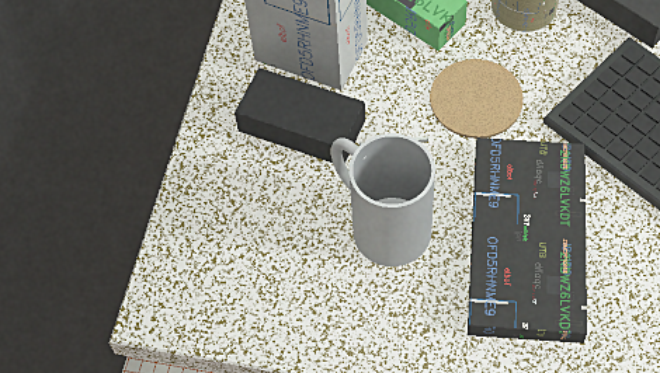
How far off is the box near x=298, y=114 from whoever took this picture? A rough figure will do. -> 110cm
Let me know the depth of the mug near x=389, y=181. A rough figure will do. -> 106cm
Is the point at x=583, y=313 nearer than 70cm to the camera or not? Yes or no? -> No
